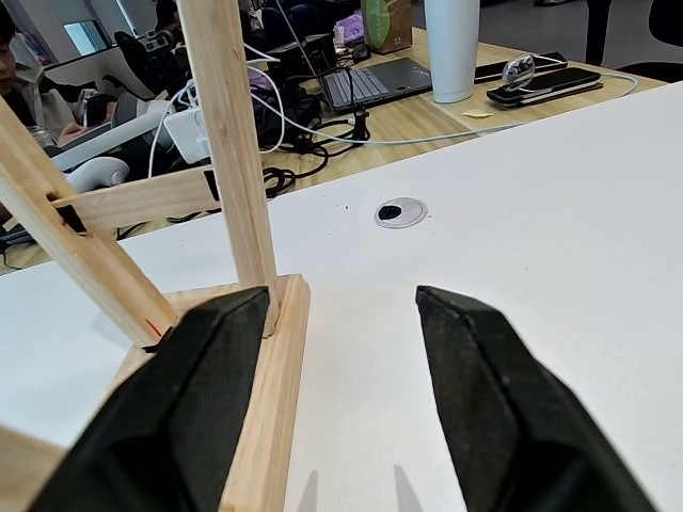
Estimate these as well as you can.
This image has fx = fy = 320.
Compute the depth difference, the spot at (173, 134) minus the leg at (229, 148). Roughly is fine.

15 inches

Where along the depth axis is the spot at (26, 275), counting from the camera? Roughly is fine.

17 inches

distance camera the spot at (26, 254)
Roughly is fine.

20 inches

Straight-line distance, the spot at (200, 225) to the spot at (26, 275)? Roughly is fine.

10 inches

